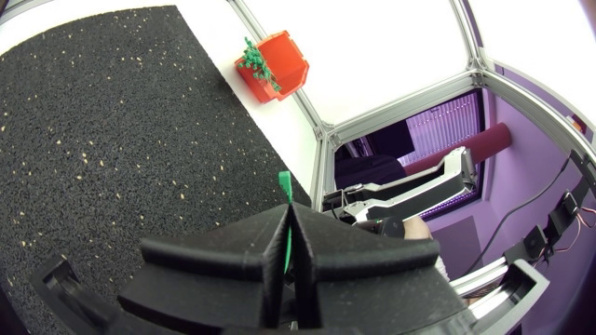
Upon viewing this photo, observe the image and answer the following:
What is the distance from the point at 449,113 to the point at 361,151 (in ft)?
5.50

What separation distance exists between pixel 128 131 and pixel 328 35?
0.68 meters

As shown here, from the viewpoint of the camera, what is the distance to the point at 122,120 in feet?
0.62

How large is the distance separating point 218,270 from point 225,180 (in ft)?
0.96

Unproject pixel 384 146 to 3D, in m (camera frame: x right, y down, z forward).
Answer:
(0.934, -0.053, 1.938)

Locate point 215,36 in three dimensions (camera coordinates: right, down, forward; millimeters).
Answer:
(-183, -287, 447)

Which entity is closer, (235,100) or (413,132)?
(235,100)

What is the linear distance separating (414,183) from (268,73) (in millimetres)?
391

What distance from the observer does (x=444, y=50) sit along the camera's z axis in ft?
1.87

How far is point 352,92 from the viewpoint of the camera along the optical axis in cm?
75.8

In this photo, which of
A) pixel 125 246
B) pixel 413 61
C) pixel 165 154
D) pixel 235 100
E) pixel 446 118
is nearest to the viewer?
pixel 125 246

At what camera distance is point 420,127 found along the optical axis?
2437 mm

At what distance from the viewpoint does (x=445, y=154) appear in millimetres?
1981

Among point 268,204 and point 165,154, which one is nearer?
point 165,154

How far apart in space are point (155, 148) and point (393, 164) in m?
1.07

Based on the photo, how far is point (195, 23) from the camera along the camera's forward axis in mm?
389

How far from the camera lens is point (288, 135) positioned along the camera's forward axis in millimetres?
600

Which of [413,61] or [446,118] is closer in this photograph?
[413,61]

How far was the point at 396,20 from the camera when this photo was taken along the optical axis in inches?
22.28

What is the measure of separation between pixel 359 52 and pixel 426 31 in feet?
0.93

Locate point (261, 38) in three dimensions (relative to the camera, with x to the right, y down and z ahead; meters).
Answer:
(-0.099, -0.402, 0.669)

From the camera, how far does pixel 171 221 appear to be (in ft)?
0.68

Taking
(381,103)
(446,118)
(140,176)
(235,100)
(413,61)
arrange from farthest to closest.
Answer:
(446,118), (381,103), (413,61), (235,100), (140,176)
